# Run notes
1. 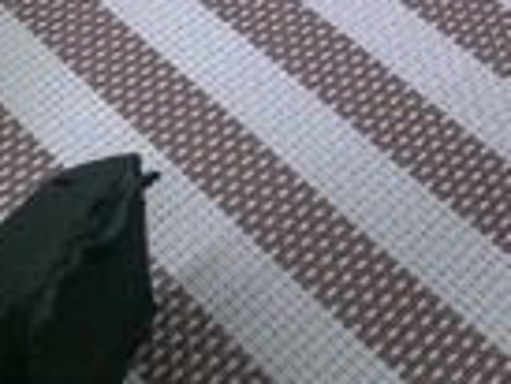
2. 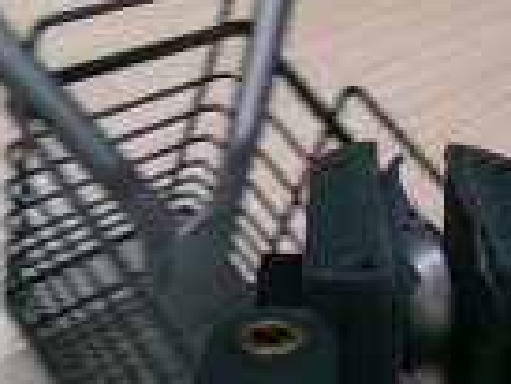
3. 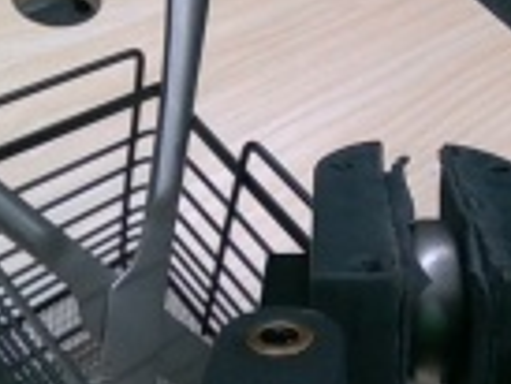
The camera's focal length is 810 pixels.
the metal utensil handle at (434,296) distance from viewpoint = 90 millimetres
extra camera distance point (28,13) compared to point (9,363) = 143 millimetres
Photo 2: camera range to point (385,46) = 463 millimetres
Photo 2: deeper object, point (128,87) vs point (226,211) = point (128,87)
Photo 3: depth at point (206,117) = 444 millimetres
